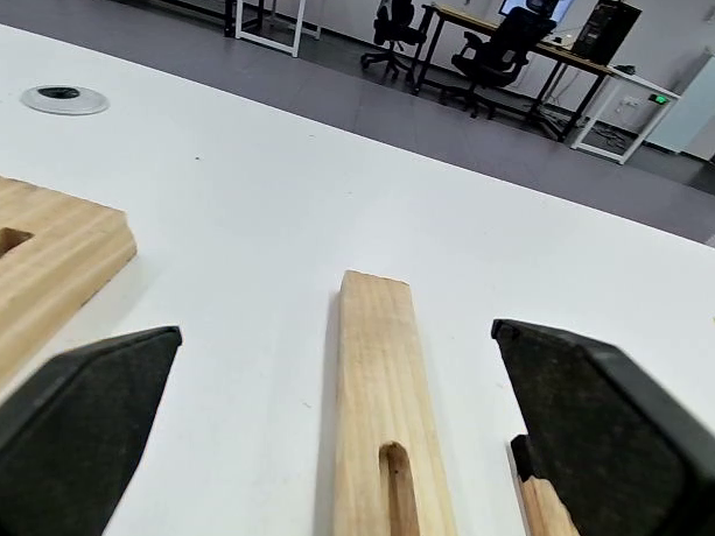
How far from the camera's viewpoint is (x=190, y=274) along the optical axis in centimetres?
18.6

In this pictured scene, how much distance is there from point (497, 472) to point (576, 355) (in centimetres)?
11.1

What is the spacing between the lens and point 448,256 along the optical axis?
26.8cm

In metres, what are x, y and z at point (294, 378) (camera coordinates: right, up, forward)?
(-0.029, -0.050, 0.156)

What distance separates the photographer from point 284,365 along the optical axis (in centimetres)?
16.0

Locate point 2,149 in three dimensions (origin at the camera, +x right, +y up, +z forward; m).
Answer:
(-0.232, 0.078, 0.228)

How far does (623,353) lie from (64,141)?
1.091 ft

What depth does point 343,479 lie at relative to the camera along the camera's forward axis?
0.359ft

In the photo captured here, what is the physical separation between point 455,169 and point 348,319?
28.2 centimetres

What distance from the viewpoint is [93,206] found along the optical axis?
0.547ft

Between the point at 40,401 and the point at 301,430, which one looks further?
the point at 301,430

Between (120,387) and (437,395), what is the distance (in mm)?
140

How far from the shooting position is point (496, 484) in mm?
146

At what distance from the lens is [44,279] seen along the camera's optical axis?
0.131 m

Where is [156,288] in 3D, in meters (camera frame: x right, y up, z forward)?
(-0.100, -0.010, 0.174)

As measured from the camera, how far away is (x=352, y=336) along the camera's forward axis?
0.513ft

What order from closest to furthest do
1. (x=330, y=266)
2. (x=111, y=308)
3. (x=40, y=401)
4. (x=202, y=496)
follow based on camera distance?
(x=40, y=401) → (x=202, y=496) → (x=111, y=308) → (x=330, y=266)

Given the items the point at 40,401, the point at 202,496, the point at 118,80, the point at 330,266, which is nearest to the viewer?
the point at 40,401

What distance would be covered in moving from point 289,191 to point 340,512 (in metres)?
0.222

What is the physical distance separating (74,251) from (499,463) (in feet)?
0.664

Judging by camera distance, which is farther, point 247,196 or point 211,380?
point 247,196

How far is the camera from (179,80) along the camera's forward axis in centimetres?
36.5

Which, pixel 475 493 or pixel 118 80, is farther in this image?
pixel 118 80
